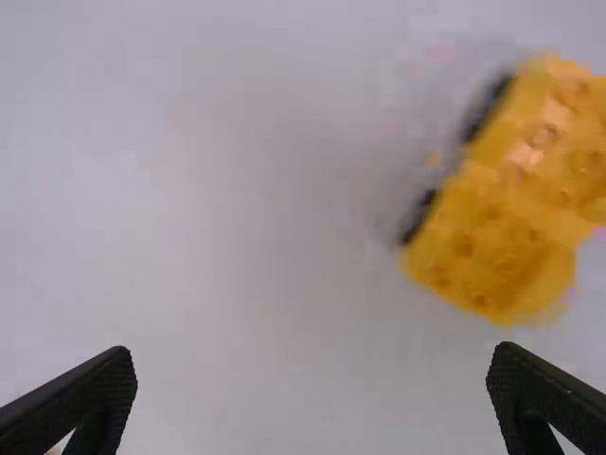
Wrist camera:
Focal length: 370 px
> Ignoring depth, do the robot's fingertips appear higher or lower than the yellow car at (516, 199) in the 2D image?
Lower
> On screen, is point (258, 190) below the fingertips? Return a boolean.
False
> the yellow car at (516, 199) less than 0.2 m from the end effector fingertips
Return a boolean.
True
